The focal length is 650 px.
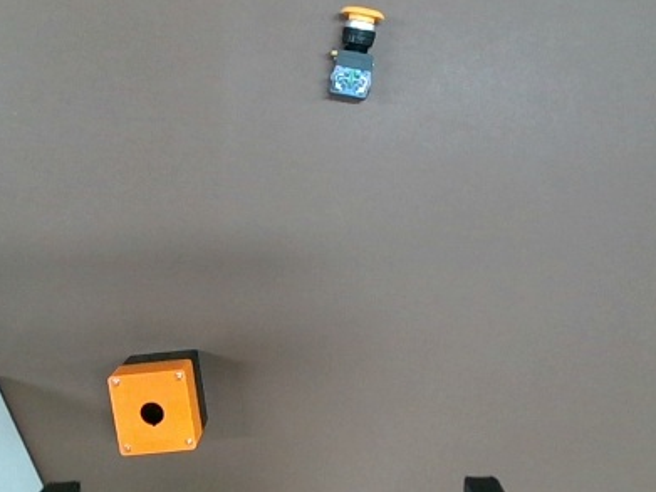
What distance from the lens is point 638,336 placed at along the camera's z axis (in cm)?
64.1

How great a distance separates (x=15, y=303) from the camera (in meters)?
0.637

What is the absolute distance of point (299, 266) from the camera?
2.071ft

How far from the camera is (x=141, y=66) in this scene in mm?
603

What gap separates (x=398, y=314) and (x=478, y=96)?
0.723 ft

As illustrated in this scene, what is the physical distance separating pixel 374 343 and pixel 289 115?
0.236 meters

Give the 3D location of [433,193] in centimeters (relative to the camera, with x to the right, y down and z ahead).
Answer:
(10.0, -4.9, 62.0)

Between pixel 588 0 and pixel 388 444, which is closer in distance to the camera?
pixel 588 0

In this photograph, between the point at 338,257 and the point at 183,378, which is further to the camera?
the point at 338,257

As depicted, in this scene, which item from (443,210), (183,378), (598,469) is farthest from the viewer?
(598,469)

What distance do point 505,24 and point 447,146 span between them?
0.122 metres

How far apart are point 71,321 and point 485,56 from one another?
0.474 metres

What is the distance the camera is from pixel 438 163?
61.6 cm

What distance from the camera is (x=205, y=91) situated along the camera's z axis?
60.6 centimetres

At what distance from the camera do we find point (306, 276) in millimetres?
633

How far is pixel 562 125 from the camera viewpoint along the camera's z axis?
2.003 feet

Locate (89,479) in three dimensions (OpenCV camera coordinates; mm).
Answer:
(-248, 243, 665)

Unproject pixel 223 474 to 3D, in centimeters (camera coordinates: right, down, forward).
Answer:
(-10.8, 23.6, 66.5)

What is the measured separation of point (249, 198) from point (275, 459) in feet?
0.878

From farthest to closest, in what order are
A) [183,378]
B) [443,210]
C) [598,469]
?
[598,469]
[443,210]
[183,378]

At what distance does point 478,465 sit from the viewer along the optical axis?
0.663m

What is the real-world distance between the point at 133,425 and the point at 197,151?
10.28 inches

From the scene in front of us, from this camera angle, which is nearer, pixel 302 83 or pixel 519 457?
pixel 302 83
